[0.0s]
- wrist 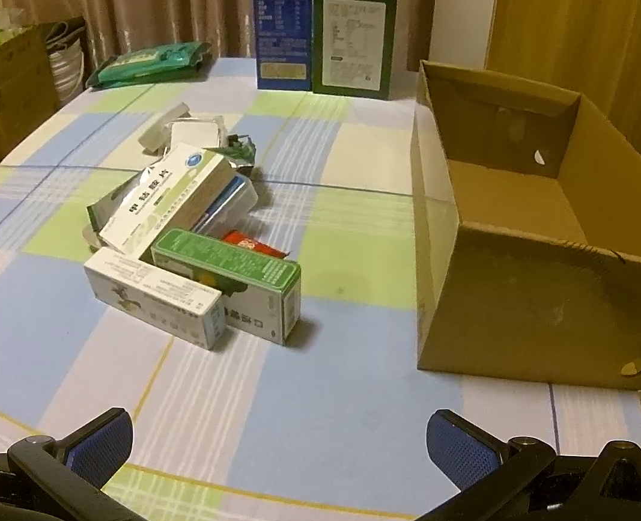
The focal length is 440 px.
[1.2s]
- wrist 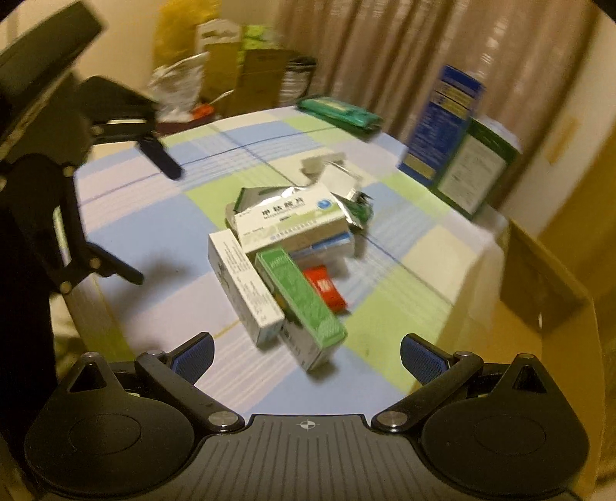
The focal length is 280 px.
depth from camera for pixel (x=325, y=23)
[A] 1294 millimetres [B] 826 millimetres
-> A
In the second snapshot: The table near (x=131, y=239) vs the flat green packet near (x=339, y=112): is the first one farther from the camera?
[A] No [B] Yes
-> A
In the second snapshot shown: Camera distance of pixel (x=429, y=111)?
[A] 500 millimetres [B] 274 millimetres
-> A
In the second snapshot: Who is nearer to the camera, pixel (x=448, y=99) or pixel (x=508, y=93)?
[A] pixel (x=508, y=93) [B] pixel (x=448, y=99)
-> B
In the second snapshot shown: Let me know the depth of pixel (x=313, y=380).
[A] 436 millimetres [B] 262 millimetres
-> B
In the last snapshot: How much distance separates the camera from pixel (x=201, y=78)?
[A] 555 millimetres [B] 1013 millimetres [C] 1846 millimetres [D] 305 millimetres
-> B
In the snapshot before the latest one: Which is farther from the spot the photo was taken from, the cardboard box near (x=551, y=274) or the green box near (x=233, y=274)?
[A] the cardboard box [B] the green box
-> B
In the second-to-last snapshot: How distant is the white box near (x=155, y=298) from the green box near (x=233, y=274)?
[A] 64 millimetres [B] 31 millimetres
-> A
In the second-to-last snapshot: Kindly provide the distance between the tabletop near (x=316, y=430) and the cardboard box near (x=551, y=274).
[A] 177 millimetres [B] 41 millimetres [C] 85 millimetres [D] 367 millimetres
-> A
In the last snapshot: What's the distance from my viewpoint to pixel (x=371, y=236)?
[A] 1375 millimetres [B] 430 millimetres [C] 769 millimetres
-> B
